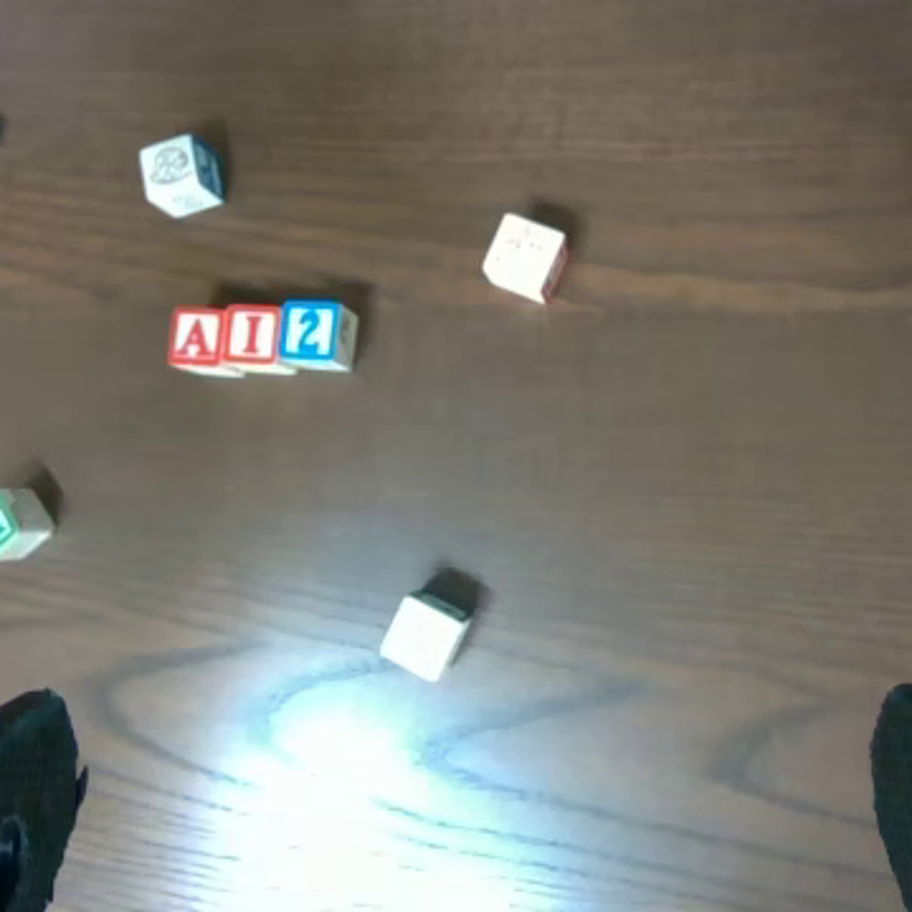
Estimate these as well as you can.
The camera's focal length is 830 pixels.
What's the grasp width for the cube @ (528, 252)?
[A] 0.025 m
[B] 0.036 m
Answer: [B]
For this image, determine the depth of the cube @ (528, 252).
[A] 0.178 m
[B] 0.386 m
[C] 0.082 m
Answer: [B]
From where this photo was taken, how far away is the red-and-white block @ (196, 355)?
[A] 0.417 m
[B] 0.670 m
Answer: [A]
